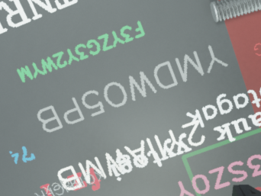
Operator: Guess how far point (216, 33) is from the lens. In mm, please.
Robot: 317
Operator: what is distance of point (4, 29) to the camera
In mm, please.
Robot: 309
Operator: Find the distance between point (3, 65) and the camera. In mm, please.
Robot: 320
